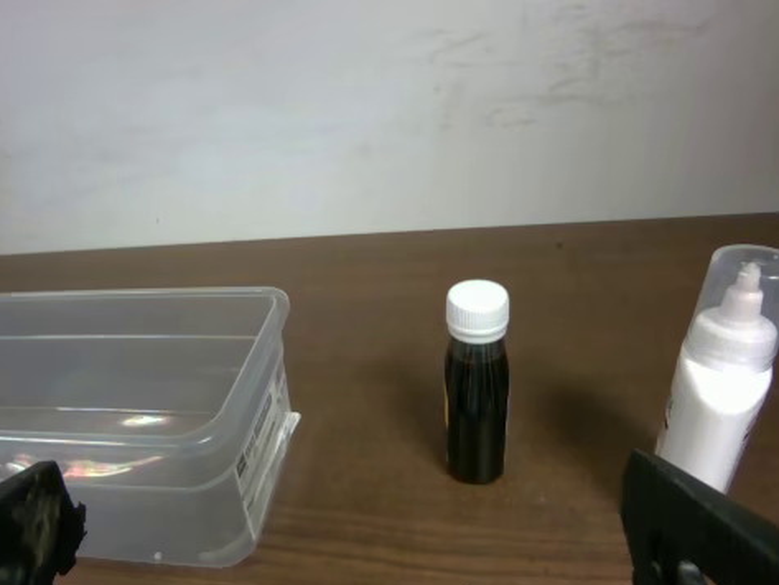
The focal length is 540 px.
If the image were flipped top to bottom before planning, on which side, right or left, would the white calamine bottle at x=758, y=274 appear?
A: right
B: left
A
The arm must reach the dark bottle at x=480, y=304, starting from the white calamine bottle at x=758, y=274; which direction across the image is that, left or right?
A: left
B: right
A
